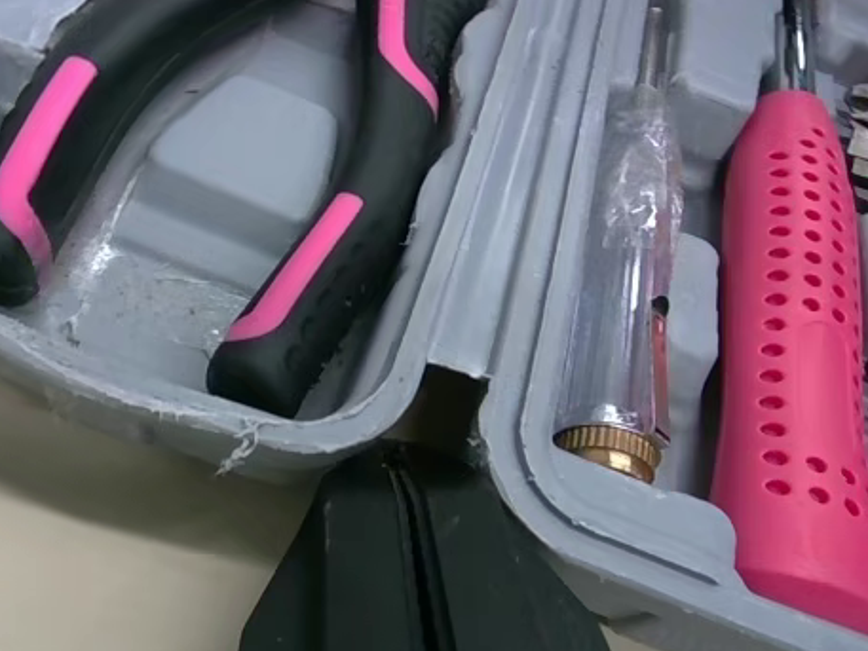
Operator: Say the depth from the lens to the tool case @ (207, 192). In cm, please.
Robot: 10 centimeters, roughly.
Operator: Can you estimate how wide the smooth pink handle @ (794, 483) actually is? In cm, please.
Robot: I'd say 2 centimeters.
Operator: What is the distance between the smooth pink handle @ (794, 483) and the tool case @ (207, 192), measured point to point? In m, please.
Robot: My estimate is 0.09 meters.
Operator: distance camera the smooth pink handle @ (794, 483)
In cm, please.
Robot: 9 centimeters from the camera.
